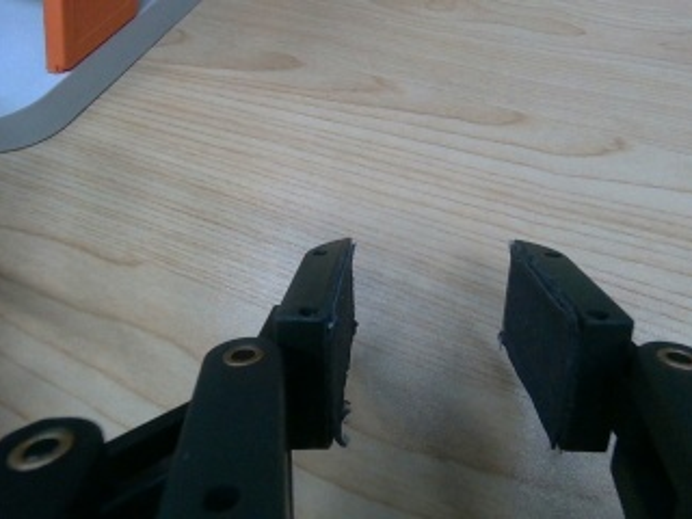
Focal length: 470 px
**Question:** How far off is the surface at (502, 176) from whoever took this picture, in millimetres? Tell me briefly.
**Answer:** Depth: 141 millimeters.

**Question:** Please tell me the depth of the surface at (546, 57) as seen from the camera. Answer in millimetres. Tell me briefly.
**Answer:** The camera is 171 millimeters from the surface at (546, 57).

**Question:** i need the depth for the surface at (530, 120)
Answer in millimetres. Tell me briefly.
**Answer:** I'd estimate 153 millimeters.

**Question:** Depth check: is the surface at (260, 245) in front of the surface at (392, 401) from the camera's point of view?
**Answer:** No

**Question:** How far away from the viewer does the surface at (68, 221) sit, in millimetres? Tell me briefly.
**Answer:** That's 144 millimeters.

